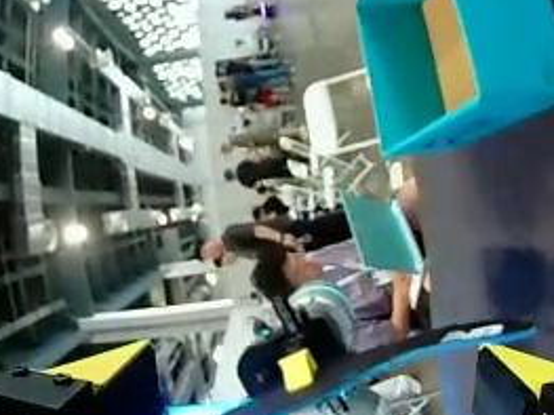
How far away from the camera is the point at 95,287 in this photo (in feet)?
24.901

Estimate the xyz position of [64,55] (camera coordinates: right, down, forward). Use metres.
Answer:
(-3.691, -2.527, 6.667)

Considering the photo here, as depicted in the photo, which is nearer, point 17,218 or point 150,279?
point 17,218

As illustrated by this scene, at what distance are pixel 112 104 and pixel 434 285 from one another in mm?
7738

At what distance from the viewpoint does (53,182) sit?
22.428 ft

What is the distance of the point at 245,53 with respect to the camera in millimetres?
7355

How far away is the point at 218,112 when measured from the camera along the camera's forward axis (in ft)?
24.384

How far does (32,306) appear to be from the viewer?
6.152 meters

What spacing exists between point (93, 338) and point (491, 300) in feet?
24.042

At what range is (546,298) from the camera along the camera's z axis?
0.526 m

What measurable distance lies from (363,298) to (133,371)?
1737 millimetres

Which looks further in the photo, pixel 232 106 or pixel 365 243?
pixel 232 106

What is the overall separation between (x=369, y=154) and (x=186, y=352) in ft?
17.254

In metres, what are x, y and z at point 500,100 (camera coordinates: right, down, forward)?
(0.226, -0.109, 0.401)

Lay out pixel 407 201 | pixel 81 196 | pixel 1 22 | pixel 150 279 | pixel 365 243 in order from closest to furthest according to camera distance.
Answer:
1. pixel 365 243
2. pixel 407 201
3. pixel 1 22
4. pixel 81 196
5. pixel 150 279

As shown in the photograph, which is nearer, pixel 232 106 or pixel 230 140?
pixel 230 140

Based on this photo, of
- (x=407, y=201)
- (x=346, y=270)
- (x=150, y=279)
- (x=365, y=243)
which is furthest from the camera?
(x=150, y=279)

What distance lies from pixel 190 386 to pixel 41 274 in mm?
3152

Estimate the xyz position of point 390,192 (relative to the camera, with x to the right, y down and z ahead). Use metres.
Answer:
(0.970, -0.124, 3.709)

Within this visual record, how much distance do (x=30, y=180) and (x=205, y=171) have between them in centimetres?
307.3

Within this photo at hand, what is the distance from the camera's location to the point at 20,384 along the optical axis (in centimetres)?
7.7

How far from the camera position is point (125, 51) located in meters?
7.595

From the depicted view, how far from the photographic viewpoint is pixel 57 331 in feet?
21.276
